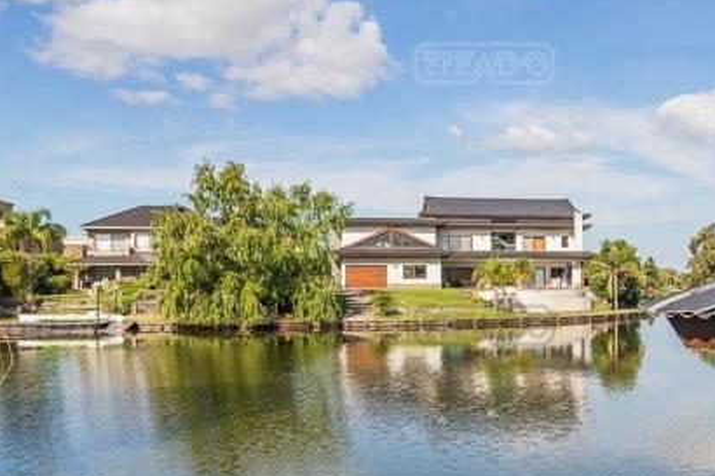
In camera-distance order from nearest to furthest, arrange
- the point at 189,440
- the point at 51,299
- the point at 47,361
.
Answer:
the point at 189,440
the point at 47,361
the point at 51,299

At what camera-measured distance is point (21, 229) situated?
53325 mm

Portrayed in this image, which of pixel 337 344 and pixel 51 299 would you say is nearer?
pixel 337 344

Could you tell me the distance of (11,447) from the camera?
17.2 metres

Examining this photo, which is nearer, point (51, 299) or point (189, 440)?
point (189, 440)

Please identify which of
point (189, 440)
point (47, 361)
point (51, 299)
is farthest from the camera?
point (51, 299)

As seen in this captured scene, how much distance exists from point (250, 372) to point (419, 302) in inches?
844

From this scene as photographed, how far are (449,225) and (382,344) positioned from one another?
77.9 feet

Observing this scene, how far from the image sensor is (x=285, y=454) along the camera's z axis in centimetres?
1557

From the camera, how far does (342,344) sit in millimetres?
36187

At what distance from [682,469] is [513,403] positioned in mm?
7300

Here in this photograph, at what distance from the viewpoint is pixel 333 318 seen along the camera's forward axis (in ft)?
139

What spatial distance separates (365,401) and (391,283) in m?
31.4

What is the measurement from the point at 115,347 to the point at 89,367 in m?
6.96

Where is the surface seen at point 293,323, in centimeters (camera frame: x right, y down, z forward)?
(-315, 468, 4222)

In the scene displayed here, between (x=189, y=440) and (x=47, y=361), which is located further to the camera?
(x=47, y=361)

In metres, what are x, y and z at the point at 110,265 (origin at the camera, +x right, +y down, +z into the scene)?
(-16.46, 2.24, 57.15)

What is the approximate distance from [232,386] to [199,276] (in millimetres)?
18951

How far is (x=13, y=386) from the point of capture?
24.8 meters

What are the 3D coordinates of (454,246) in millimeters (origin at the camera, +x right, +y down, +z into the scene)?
(7457, 763, 58049)

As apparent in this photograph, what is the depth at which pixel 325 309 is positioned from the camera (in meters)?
42.3

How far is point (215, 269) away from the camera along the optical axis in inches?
1680

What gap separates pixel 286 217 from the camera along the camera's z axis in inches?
1787
